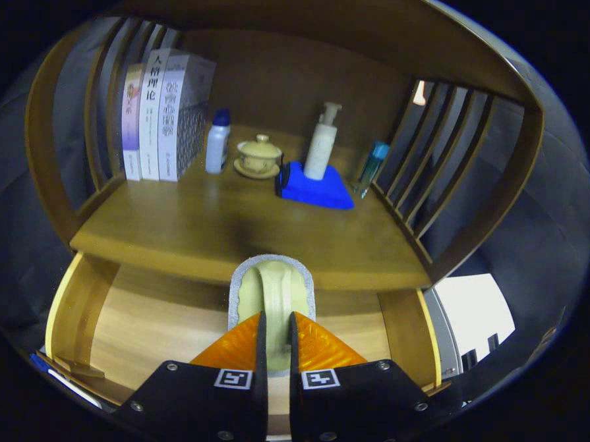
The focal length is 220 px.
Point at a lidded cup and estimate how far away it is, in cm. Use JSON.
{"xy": [260, 155], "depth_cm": 34.3}
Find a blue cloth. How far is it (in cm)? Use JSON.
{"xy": [318, 189], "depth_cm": 37.1}
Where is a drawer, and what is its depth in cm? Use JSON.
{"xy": [147, 321], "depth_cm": 24.0}
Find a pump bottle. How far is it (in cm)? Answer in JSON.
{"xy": [322, 143], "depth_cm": 36.5}
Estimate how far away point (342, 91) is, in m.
0.35
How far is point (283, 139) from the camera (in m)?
0.44
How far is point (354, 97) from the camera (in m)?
0.36
